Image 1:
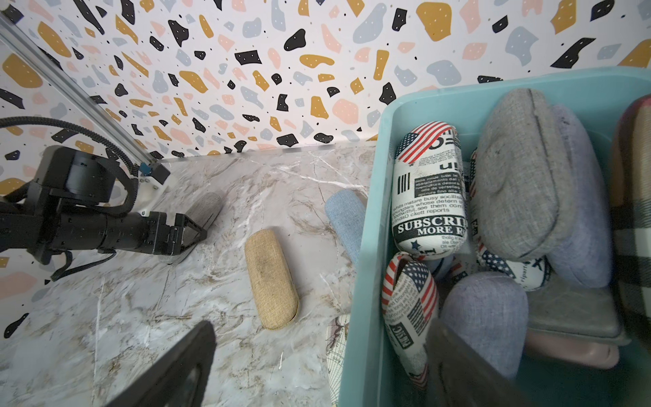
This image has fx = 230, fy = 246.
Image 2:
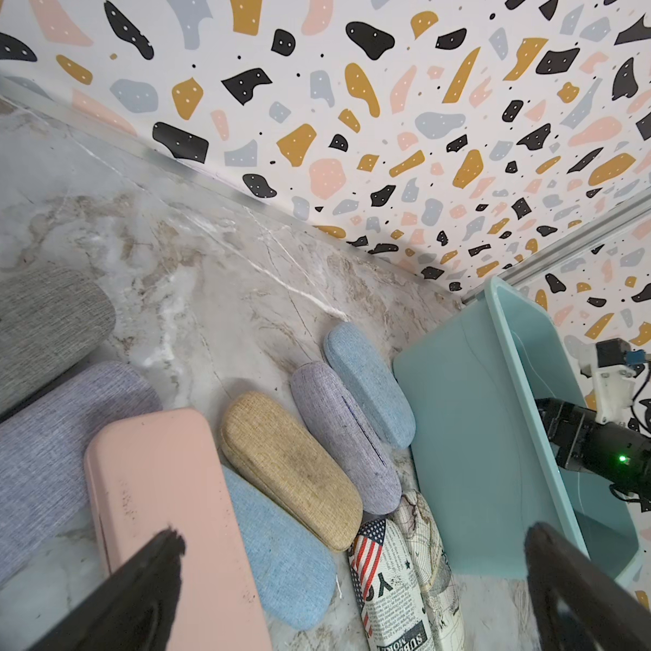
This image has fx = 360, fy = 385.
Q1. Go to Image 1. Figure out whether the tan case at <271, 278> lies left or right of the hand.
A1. Left

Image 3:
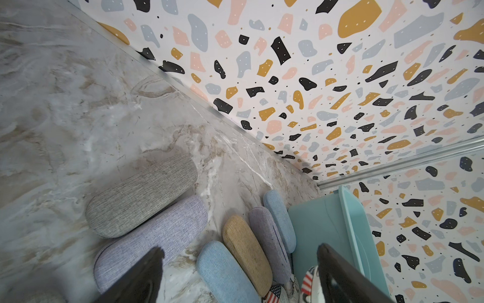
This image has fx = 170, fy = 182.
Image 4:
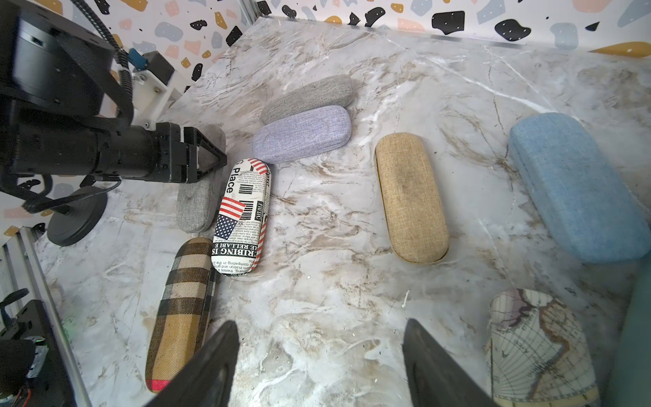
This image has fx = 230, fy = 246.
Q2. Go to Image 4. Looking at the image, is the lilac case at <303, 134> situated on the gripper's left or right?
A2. Left

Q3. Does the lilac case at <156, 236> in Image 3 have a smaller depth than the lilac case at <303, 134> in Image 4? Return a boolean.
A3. True

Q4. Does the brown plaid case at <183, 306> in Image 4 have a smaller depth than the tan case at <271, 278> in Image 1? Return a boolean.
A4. True

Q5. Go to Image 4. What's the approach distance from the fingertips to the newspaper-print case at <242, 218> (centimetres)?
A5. 20.1 cm

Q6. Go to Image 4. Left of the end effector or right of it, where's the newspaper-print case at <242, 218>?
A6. Left

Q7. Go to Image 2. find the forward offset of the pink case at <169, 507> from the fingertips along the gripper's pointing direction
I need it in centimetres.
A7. 8.5 cm

